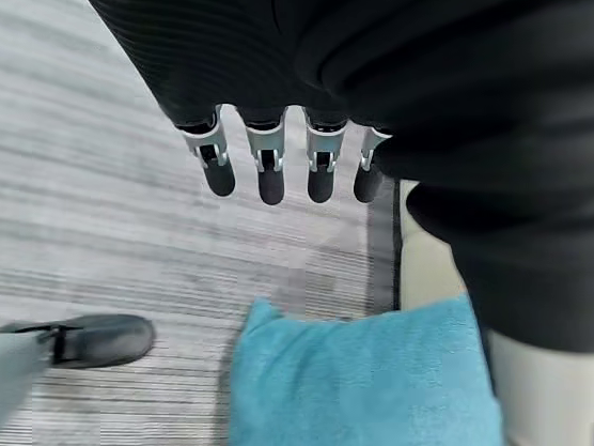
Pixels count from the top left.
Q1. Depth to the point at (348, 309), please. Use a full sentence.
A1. Along the camera's viewing axis, the point at (348, 309) is 24 in out.

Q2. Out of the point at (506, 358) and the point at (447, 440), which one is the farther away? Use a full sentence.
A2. Measured from the camera, the farther of the point at (506, 358) and the point at (447, 440) is the point at (447, 440).

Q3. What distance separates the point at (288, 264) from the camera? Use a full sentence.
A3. From the lens, the point at (288, 264) is about 24 in away.

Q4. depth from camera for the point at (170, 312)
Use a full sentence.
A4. The depth of the point at (170, 312) is 20 in.

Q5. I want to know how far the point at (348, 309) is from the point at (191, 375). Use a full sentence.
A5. The estimated distance from the point at (191, 375) to the point at (348, 309) is 11 in.

